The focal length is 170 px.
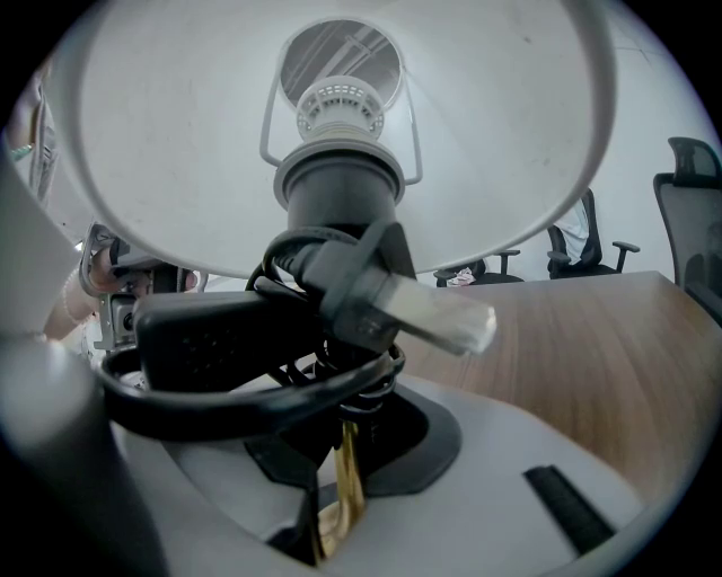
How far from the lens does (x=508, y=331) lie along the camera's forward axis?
24.0 cm

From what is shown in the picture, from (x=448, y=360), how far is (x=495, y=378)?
0.080 m

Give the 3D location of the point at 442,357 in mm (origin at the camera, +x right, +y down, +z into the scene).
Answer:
(138, 119, 256)

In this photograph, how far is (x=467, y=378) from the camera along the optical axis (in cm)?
19.9

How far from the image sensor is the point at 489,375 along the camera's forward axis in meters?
0.186

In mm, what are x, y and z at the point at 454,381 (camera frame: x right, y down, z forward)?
(132, 134, 204)

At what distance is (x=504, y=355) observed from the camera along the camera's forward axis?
7.94 inches

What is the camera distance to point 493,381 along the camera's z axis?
0.174 metres

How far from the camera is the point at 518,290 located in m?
0.338

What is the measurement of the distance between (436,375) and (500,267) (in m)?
1.540

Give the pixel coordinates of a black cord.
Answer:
(225, 401)

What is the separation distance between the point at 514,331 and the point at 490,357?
0.080m

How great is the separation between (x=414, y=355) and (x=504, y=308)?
9.01 inches

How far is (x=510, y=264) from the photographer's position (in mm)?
1191

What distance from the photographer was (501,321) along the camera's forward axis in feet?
0.893
